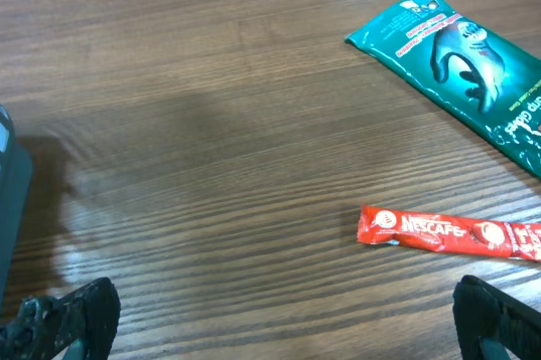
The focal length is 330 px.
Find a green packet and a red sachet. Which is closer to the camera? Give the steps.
Green packet: at (530, 107), depth ≈ 30.3 cm
Red sachet: at (431, 232), depth ≈ 24.6 cm
Depths: 24.6 < 30.3
Answer: red sachet
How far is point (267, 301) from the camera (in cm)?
22.7
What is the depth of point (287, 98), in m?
0.319
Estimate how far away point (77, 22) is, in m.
0.367
